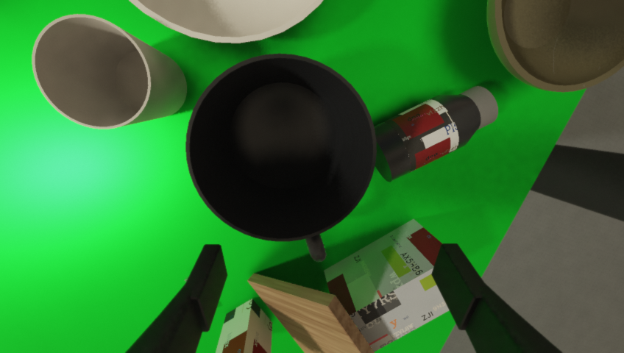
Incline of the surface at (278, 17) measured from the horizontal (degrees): 52
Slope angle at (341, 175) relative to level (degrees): 87
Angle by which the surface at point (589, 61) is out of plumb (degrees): 39
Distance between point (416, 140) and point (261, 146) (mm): 113
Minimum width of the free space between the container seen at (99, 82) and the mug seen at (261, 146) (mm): 27
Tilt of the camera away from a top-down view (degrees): 16
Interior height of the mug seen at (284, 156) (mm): 77
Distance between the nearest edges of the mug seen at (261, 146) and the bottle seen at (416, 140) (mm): 15
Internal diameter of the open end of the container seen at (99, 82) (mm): 50
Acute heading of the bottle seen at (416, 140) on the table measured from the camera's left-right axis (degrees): 26
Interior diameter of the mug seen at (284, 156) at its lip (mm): 90
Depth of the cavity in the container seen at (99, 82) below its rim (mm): 56
